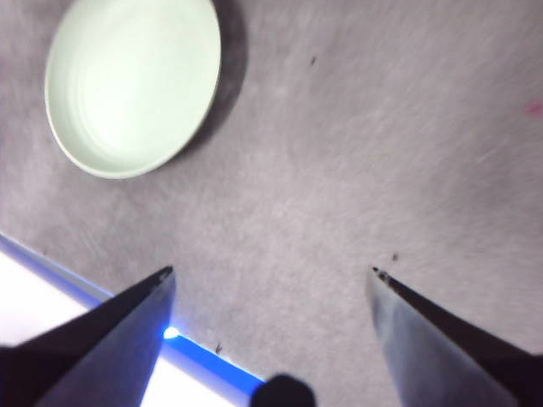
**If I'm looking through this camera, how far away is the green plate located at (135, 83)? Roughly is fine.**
37 centimetres

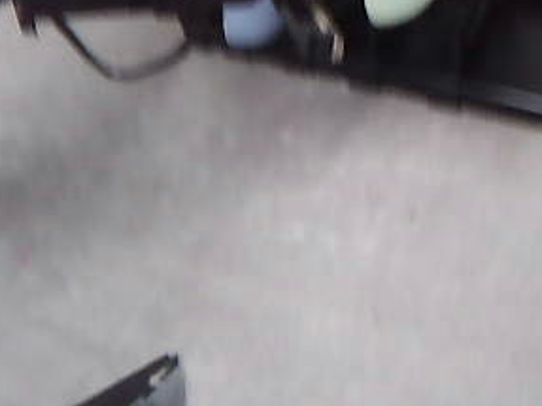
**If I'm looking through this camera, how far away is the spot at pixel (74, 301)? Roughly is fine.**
57 centimetres

